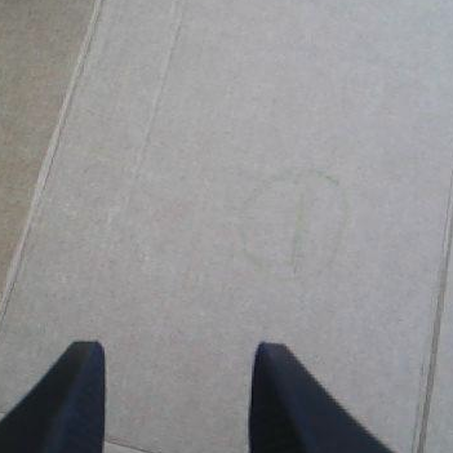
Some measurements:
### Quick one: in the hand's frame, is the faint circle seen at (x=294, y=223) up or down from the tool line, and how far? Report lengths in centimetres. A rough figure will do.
In the gripper frame, the vertical correction needed to align with the faint circle seen at (x=294, y=223) is 3 centimetres down.

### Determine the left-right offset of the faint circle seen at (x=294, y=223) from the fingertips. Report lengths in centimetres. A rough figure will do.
Laterally, the faint circle seen at (x=294, y=223) lies away from the gripper tips by 6 centimetres right.

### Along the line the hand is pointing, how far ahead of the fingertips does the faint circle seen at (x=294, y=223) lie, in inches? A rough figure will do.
The remaining forward travel before the fingers are even with the faint circle seen at (x=294, y=223) is 7 inches.

